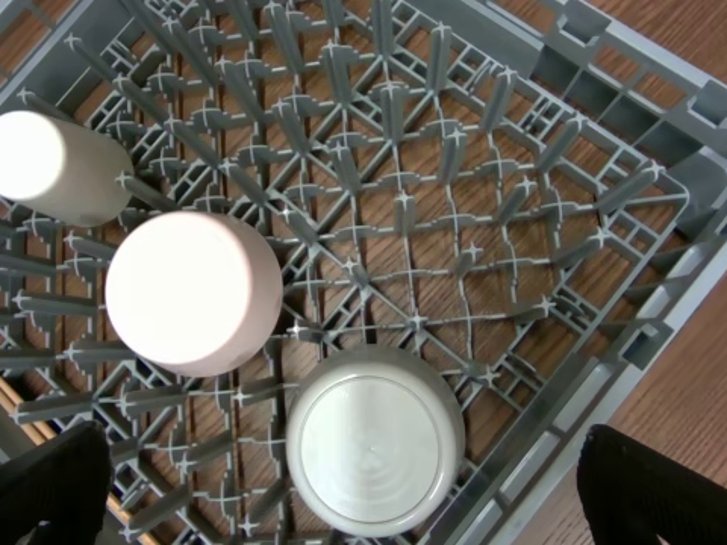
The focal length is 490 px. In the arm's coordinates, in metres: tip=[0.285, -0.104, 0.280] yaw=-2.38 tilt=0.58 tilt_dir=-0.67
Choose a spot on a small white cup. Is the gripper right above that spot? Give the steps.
Small white cup: pixel (52, 164)
Where the gripper would land: (374, 378)
Offset right in the image ≈ -0.201 m
Offset up in the image ≈ 0.131 m
Image right, in the arm's axes = (cos(yaw), sin(yaw)) = (cos(-2.38), sin(-2.38)) = (-0.724, -0.690)
Image up, in the arm's axes = (-sin(yaw), cos(yaw)) = (0.690, -0.724)
Move = offset right · image right + offset up · image up = -0.201 · (-0.724, -0.690) + 0.131 · (0.690, -0.724) = (0.236, 0.044) m
New position = tip + move = (0.285, -0.104) + (0.236, 0.044) = (0.521, -0.060) m
Length of the move = √(0.236² + 0.044²) = 0.240 m
Lined up (within 0.02 m)? 0.240 ≥ 0.02, so no
